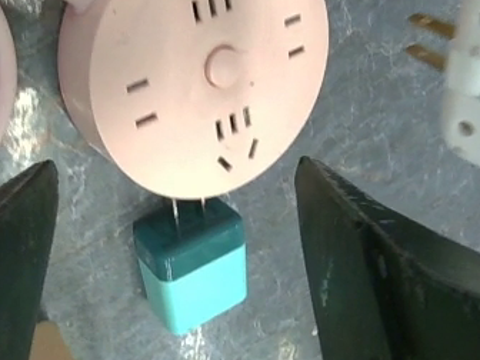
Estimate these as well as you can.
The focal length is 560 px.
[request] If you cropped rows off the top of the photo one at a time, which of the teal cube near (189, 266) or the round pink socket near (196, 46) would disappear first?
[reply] the round pink socket
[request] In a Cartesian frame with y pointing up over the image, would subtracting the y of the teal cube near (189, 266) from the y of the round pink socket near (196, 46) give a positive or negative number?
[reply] positive
